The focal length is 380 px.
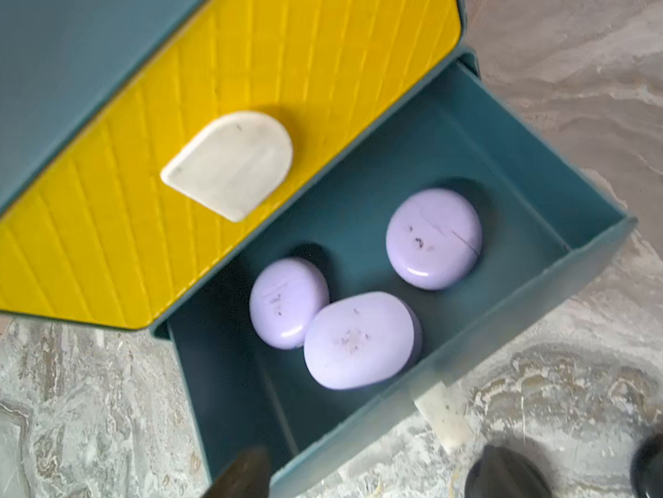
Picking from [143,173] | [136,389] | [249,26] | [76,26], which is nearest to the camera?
[249,26]

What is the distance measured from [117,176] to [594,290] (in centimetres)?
25.9

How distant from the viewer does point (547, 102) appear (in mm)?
277

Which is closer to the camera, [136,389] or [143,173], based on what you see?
[143,173]

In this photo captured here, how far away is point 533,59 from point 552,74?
0.075 feet

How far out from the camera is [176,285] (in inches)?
6.85

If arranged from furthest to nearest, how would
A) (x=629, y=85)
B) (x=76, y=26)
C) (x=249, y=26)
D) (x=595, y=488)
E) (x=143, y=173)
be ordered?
(x=629, y=85) → (x=595, y=488) → (x=76, y=26) → (x=143, y=173) → (x=249, y=26)

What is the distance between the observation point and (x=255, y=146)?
0.13 metres

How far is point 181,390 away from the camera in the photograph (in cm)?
37.5

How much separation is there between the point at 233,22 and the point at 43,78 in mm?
87

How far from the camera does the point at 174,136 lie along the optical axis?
0.12m

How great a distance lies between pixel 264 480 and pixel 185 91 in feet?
0.33

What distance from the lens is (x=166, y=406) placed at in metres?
0.38

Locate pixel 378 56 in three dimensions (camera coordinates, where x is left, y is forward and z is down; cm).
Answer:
(-1.7, 13.2, -6.3)

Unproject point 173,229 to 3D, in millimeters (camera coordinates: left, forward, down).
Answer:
(58, 151, -7)

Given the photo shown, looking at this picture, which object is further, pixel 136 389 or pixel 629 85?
pixel 136 389

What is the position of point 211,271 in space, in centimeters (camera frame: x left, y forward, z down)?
(5.2, 17.6, 0.9)

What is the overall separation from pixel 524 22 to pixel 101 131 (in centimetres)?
33.9

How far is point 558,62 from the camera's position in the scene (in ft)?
0.93

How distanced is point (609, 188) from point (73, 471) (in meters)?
0.54

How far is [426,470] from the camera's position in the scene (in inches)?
9.60

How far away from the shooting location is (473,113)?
17.6cm
